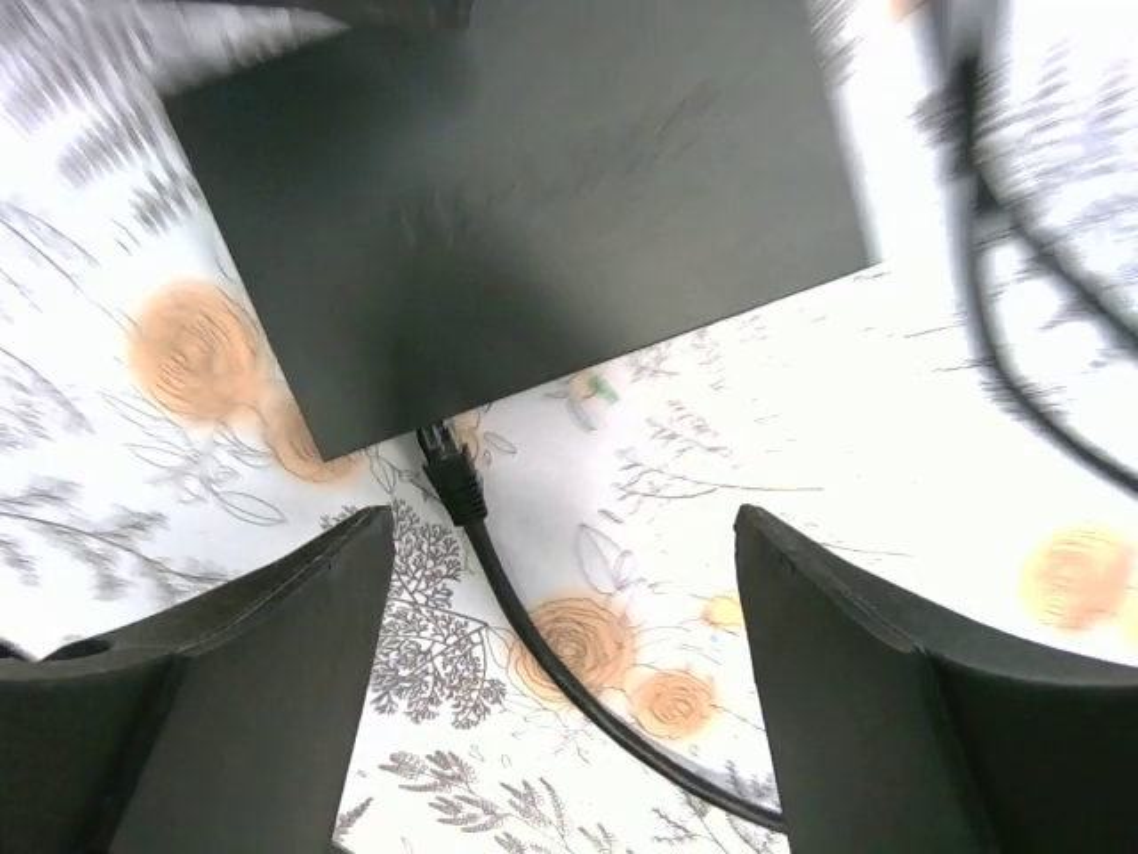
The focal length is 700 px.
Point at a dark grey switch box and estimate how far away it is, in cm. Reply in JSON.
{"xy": [484, 212], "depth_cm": 17.4}
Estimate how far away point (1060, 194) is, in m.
0.207
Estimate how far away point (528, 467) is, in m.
0.216
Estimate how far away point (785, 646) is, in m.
0.115
